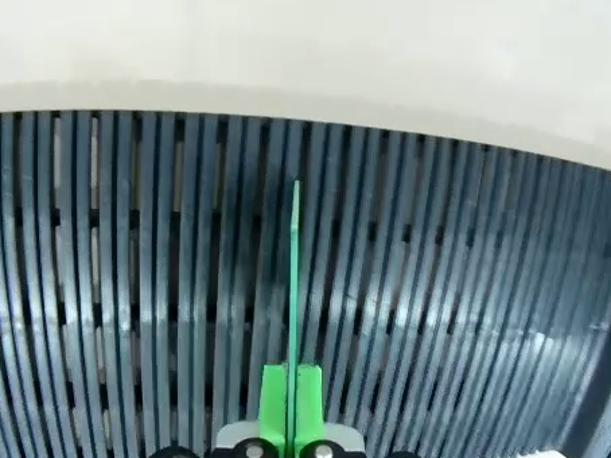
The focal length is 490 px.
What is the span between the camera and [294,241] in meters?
0.17

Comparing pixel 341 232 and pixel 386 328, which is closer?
pixel 341 232

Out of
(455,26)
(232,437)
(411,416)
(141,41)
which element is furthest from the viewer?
(411,416)

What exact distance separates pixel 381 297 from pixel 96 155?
13.2 cm

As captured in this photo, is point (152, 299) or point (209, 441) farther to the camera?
point (209, 441)

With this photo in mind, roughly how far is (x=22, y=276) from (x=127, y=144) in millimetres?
72

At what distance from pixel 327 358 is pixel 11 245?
0.14 meters

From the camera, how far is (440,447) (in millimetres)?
242

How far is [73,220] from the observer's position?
0.17 meters

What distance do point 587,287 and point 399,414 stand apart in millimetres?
124

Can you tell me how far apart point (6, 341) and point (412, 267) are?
0.18 meters

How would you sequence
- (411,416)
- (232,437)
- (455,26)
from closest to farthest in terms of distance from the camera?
(232,437)
(455,26)
(411,416)

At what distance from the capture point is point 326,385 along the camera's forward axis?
0.21m

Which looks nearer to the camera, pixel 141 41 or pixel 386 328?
pixel 141 41

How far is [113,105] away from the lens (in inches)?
7.26

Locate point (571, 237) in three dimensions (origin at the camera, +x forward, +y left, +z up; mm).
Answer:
(222, -137, -2)

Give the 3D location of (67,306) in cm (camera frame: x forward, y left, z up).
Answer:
(17.9, 9.7, -3.1)

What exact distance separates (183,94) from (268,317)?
9.9cm

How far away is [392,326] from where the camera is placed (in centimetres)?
21.5

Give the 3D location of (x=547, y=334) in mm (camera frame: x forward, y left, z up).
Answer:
(235, -132, -55)

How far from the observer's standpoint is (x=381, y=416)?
22.5 cm

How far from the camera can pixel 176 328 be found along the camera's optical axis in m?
0.20

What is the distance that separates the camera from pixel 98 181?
17.1 centimetres
